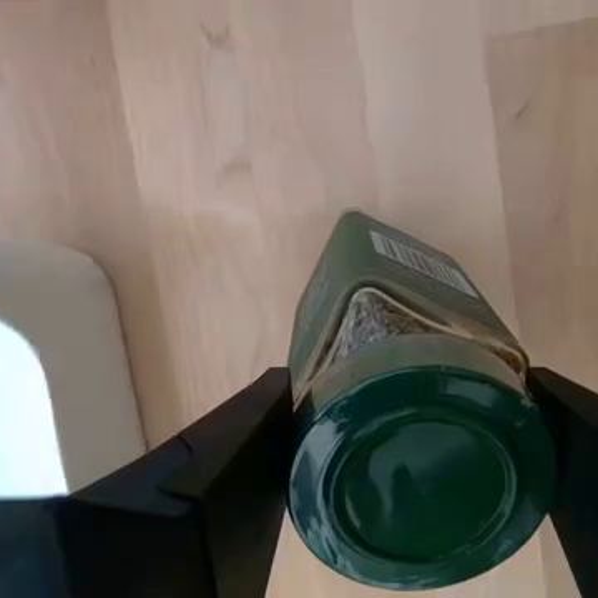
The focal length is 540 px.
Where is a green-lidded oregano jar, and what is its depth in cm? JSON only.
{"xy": [417, 422], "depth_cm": 8.3}
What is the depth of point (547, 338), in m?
0.211
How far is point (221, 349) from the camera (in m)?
0.221
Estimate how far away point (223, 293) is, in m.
0.218
